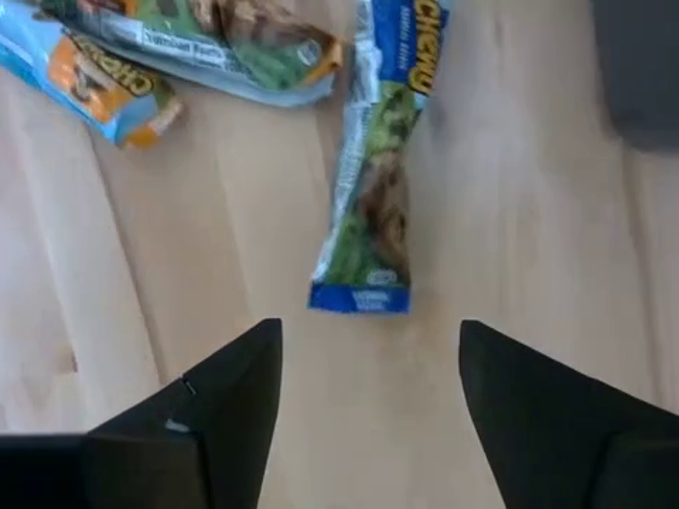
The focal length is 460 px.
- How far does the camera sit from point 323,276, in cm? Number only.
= 17.0
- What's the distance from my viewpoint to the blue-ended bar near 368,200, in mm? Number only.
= 167
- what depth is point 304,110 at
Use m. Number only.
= 0.186
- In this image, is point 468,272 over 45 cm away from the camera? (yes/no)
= no
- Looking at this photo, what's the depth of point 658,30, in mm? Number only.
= 167
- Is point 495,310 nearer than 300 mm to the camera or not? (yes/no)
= yes
